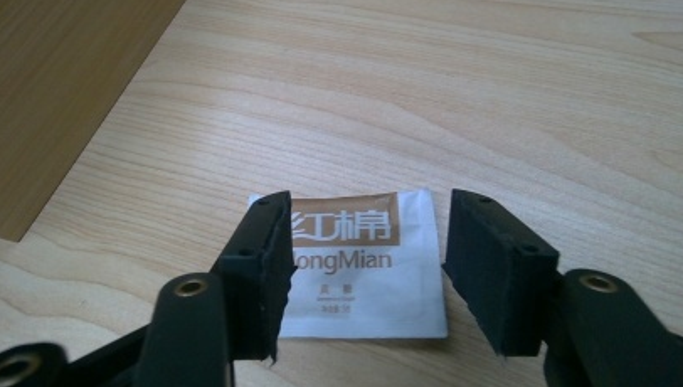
Tell me if the spot at <253, 291> is nearer to the camera than 30 millimetres.
no
Depth ordering question: the white tea sachet at <362, 268> in front of the spot at <552, 249> relative to the camera?
no
For this image, determine the depth of the spot at <495, 226>. [millimetres] Leave out the unit.
77
Is the spot at <212, 69> more remote from the camera than the spot at <527, 273>?
yes
